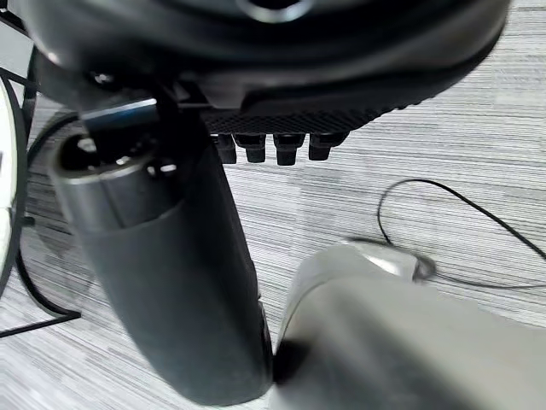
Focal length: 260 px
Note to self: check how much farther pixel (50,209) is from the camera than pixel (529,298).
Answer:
59.2cm
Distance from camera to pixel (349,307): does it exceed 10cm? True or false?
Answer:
true
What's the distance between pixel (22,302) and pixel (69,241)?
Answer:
37.6cm
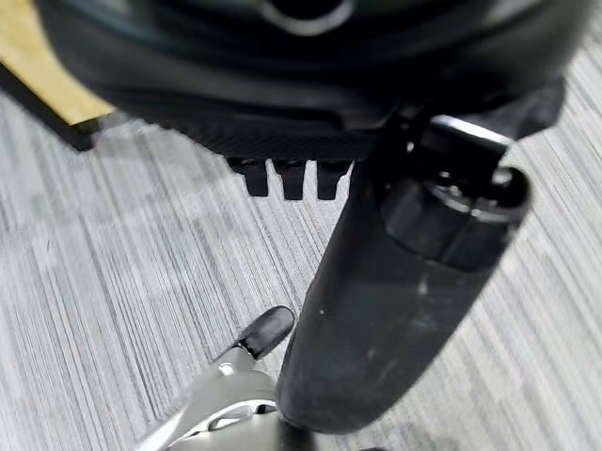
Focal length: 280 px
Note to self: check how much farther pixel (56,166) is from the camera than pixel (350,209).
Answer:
56.4cm
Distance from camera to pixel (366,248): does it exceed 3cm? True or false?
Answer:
true
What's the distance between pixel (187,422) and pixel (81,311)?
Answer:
46.8cm
